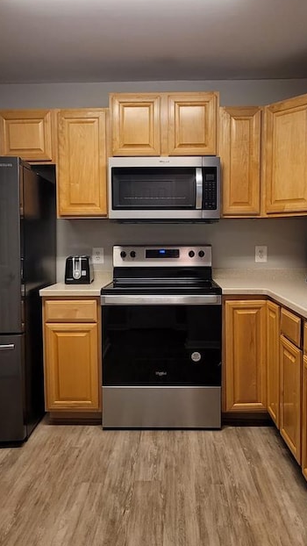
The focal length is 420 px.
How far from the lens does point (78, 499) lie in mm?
1999

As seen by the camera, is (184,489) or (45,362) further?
(45,362)

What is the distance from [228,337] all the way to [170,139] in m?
1.38

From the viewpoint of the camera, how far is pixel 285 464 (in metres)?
2.25

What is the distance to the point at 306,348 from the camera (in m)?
1.92

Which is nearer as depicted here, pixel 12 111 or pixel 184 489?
pixel 184 489

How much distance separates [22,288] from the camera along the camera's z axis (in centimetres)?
253

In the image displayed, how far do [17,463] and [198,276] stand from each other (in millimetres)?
1687

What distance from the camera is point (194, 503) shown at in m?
1.94

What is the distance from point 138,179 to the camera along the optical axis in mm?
2795

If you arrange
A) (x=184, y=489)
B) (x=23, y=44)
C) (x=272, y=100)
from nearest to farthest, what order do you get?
1. (x=184, y=489)
2. (x=23, y=44)
3. (x=272, y=100)

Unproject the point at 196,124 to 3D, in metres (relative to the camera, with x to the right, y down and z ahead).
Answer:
(0.30, -1.02, 2.81)

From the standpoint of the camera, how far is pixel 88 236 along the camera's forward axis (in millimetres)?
3278

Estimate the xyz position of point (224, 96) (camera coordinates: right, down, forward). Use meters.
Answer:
(0.55, -1.36, 3.15)

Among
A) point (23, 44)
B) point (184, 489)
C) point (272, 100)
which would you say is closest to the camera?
point (184, 489)

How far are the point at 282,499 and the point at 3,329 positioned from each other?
1.74 metres

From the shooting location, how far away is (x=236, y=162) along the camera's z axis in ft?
9.45

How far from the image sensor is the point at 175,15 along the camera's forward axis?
218cm

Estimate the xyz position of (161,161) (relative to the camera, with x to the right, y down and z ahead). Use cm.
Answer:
(6, -74, 275)

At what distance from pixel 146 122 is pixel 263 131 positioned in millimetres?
813

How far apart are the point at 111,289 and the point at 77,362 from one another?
53 centimetres

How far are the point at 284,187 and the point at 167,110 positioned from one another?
0.95 m
